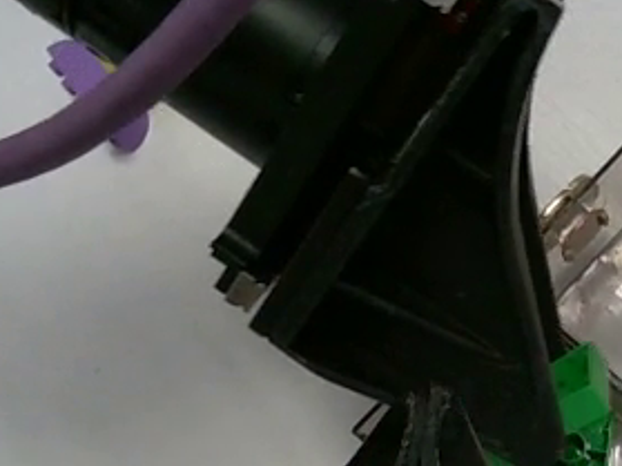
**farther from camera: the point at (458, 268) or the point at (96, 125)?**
The point at (458, 268) is farther.

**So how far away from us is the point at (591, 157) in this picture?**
Its depth is about 39.3 cm.

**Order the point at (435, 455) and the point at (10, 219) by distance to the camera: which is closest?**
The point at (435, 455) is nearer the lens.

